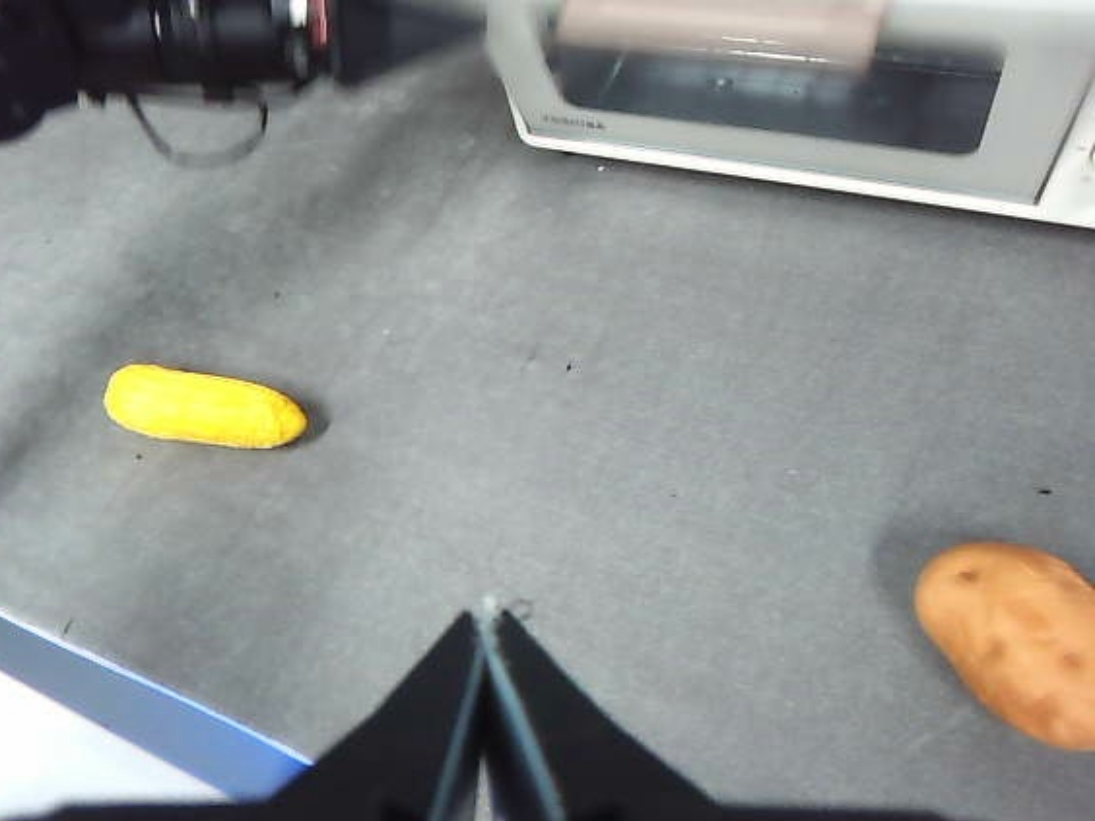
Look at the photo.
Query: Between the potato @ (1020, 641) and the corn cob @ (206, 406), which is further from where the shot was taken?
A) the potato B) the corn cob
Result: B
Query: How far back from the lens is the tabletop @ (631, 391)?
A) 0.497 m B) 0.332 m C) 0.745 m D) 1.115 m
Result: A
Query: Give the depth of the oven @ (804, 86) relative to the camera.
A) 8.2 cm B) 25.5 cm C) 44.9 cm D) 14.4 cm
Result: C
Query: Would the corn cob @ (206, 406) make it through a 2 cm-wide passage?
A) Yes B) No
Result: B
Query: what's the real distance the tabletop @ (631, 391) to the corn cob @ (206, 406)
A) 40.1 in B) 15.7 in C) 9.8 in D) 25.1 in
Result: C
